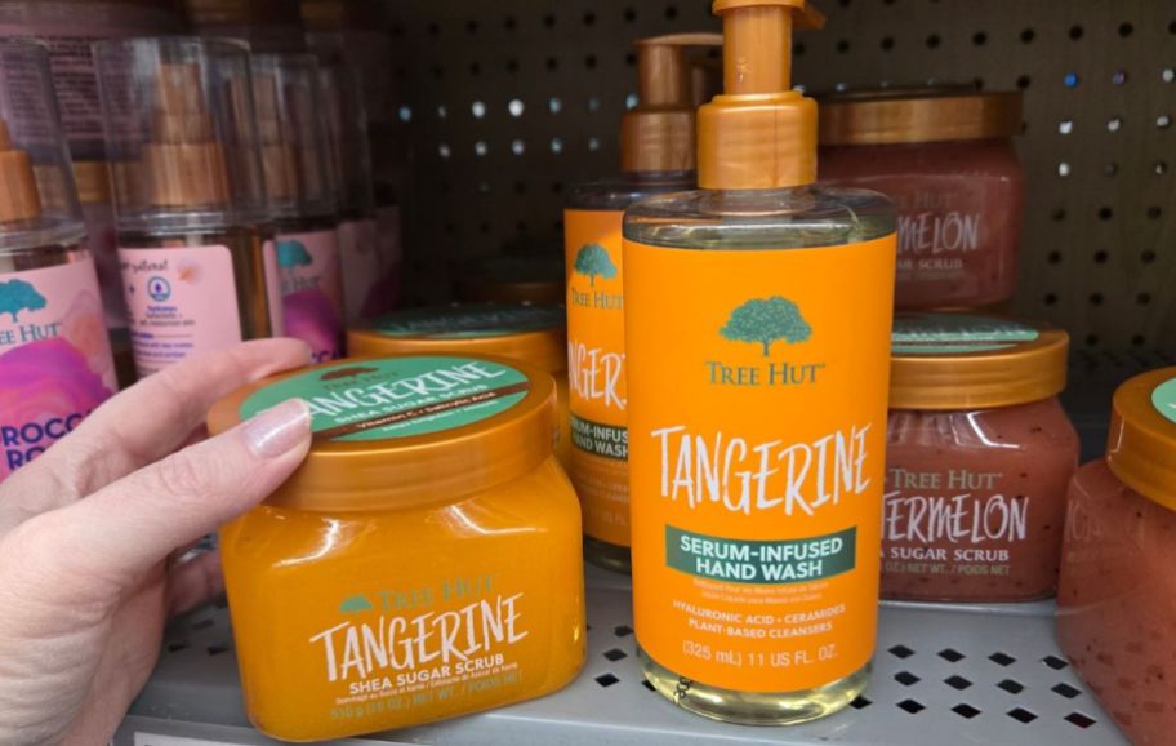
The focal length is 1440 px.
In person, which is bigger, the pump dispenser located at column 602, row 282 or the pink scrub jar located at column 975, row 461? The pump dispenser.
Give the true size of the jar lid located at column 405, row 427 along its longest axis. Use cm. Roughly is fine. 10 centimetres.
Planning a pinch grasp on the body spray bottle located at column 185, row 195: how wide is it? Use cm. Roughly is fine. 5 centimetres.
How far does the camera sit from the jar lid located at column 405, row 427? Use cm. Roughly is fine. 42 centimetres.
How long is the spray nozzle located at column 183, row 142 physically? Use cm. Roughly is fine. 5 centimetres.
